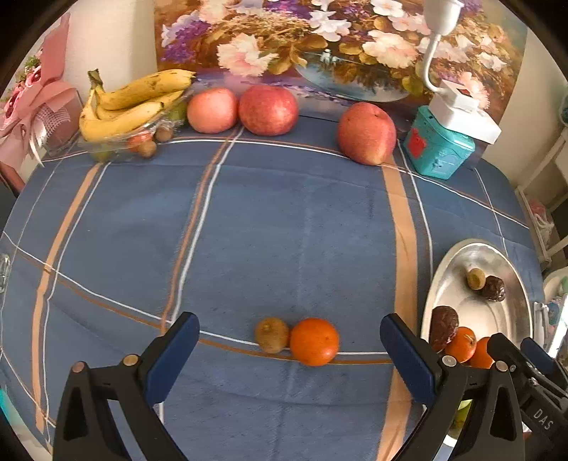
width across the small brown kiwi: 25 mm
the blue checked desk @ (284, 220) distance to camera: 202 mm
